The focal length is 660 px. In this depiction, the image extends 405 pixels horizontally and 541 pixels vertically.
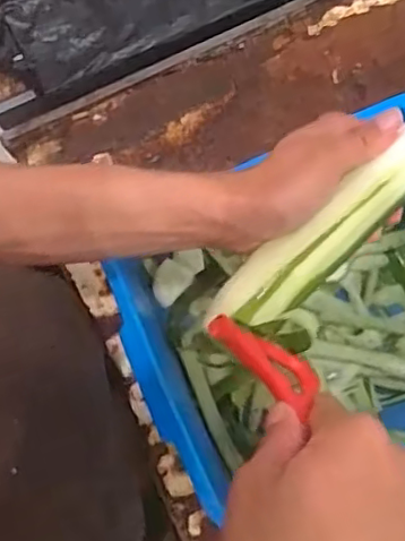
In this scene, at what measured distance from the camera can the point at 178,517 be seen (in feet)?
1.930

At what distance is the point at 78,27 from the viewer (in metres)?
0.639

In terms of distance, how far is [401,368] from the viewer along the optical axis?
0.578 m

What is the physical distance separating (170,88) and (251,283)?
0.322 metres

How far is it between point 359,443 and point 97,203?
202 mm

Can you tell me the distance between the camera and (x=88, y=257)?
1.344 ft

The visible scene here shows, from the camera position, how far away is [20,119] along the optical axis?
2.092 feet

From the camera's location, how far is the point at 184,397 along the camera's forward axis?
568 millimetres

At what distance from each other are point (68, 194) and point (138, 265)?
0.704ft

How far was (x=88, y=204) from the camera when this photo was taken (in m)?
0.388

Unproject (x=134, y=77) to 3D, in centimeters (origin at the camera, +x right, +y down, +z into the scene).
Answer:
(-6.8, -19.2, 63.7)

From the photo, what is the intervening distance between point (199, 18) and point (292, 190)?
1.145 feet

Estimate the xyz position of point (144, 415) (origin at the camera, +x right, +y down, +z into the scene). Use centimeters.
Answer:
(-5.0, 12.2, 59.5)

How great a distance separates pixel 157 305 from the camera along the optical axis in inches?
23.41

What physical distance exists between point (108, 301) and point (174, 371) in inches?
3.65

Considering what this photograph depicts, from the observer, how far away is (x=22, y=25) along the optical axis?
636 millimetres

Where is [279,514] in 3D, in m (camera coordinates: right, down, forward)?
(0.028, 0.084, 0.249)

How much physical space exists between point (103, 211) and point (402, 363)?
317 millimetres
